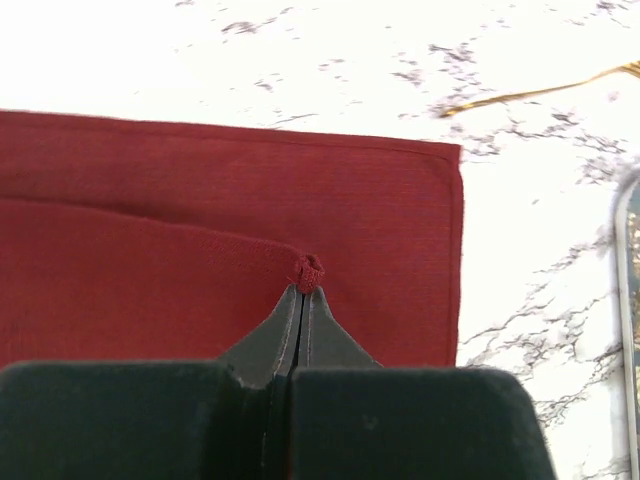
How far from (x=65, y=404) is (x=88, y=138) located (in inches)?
10.46

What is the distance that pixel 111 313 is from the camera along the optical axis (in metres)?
0.23

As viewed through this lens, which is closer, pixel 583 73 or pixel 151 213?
pixel 151 213

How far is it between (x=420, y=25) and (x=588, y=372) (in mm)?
309

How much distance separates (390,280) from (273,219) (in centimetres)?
9.6

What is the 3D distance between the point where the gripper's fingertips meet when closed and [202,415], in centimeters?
11.4

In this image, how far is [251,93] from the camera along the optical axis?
263 millimetres

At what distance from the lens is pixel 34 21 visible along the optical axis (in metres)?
0.24

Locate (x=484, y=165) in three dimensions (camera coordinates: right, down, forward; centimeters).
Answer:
(12.2, -6.0, 29.4)

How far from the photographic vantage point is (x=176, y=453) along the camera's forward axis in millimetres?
30

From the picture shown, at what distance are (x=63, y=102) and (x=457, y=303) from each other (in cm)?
30.4

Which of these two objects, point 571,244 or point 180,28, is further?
point 571,244

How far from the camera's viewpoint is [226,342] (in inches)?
8.70

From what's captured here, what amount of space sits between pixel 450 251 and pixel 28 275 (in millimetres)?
281

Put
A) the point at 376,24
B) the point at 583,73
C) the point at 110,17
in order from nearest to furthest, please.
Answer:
the point at 110,17, the point at 376,24, the point at 583,73

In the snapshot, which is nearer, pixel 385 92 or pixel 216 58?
pixel 216 58

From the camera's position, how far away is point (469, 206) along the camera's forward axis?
295 mm

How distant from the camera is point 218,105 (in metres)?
0.26

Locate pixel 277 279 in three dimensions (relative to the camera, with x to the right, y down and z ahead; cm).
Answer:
(-2.4, 1.8, 20.9)

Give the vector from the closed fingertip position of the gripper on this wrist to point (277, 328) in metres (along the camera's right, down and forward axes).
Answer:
(-0.005, 0.002, -0.050)

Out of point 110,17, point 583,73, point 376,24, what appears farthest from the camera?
point 583,73

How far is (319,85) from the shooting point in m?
0.27

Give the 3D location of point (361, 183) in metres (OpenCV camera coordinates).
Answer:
(0.028, -0.044, 0.280)

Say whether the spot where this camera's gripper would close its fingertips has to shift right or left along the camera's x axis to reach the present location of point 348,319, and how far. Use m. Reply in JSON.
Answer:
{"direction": "right", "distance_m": 0.025}

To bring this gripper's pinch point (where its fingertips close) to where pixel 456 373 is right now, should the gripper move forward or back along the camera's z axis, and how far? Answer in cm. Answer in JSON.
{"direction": "back", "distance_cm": 11.6}

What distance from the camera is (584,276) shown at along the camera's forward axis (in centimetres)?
31.6

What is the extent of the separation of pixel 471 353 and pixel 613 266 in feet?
0.46
